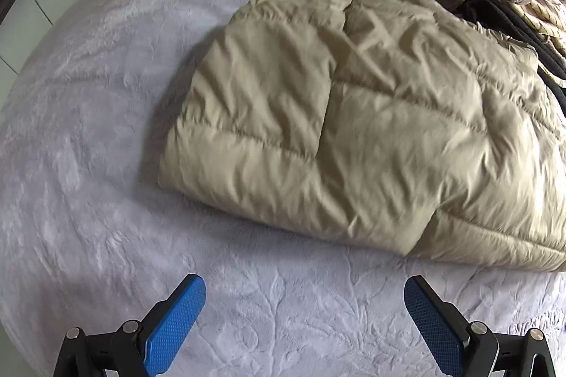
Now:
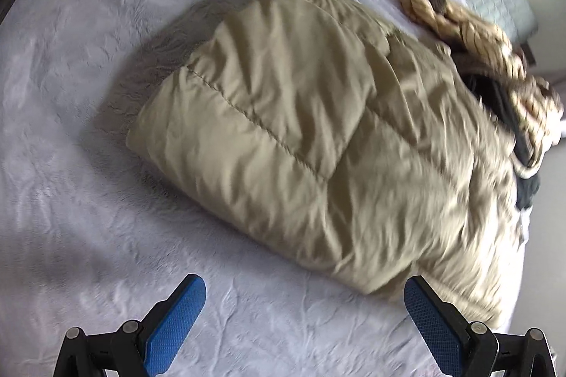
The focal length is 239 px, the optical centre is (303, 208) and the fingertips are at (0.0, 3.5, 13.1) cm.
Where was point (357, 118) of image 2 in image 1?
[325, 94]
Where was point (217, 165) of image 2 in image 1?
[221, 177]
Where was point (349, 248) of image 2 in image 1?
[351, 211]
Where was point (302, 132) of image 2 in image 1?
[281, 127]
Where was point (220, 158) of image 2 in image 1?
[221, 171]
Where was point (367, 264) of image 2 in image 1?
[379, 222]
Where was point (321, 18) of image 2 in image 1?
[269, 28]
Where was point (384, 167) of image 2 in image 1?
[362, 126]
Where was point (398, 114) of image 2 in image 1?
[362, 73]
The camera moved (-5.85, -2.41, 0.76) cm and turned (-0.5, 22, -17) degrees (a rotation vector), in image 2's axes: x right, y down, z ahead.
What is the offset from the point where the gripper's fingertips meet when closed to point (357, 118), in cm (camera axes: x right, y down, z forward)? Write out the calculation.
Same point in image 1: (325, 94)
Lens distortion: small
Without the rotation = (325, 94) rotated by (0.5, -22, 17) degrees = (267, 88)
Disparity in x = 267 − 357 = -90 px
Pixels from centre = 267 − 303 = -36 px
Depth = (focal length × move right − pixels from centre × move ahead) / disparity = (239 × (-5.85) − (-36) × 0.76) / (-90) = (-1398.15 − (-27.36)) / (-90) = -1370.79 / (-90) = 15.2 cm
Right of the camera ≈ 3.7 cm
Down from the camera ≈ -6.2 cm
Offset = (right, down, depth) − fingertips = (3.7, -6.2, 15.2) − (0.0, 3.5, 13.1) = (3.7, -9.7, 2.1) cm
If I closed now, would that point be between the fingertips? no
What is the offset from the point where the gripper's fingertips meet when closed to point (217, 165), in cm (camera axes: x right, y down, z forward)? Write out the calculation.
Same point in image 1: (221, 177)
Lens distortion: small
Without the rotation = (221, 177) rotated by (0.5, -22, 17) degrees = (115, 123)
Disparity in x = 115 − 217 = -102 px
Pixels from centre = 115 − 303 = -188 px
Depth = (focal length × move right − pixels from centre × move ahead) / disparity = (239 × (-5.85) − (-188) × 0.76) / (-102) = (-1398.15 − (-142.88)) / (-102) = -1255.27 / (-102) = 12.3 cm
Right of the camera ≈ -4.7 cm
Down from the camera ≈ -2.3 cm
Offset = (right, down, depth) − fingertips = (-4.7, -2.3, 12.3) − (0.0, 3.5, 13.1) = (-4.7, -5.8, -0.8) cm
If I closed now, would that point be between the fingertips? no
